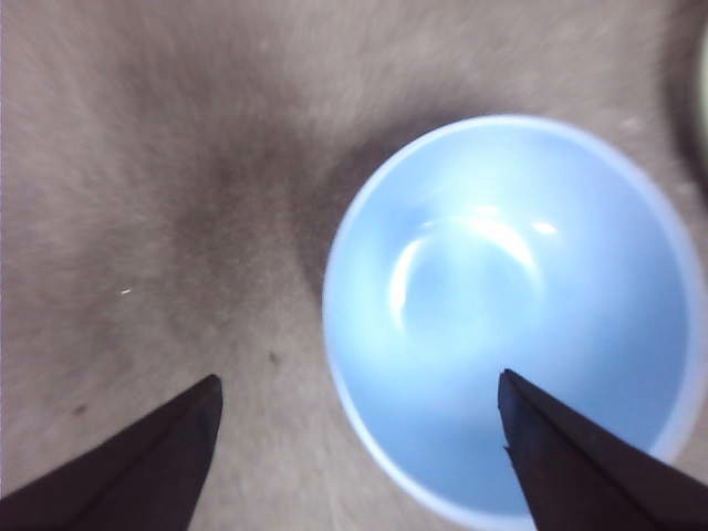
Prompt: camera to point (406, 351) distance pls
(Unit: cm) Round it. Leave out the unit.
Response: 21

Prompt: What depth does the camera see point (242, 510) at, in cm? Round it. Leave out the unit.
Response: 20

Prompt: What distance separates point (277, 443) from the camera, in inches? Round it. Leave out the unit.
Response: 8

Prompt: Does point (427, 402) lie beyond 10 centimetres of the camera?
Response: yep

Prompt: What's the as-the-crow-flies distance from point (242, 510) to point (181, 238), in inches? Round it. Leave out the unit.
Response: 4

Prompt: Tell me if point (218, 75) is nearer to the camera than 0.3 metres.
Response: yep

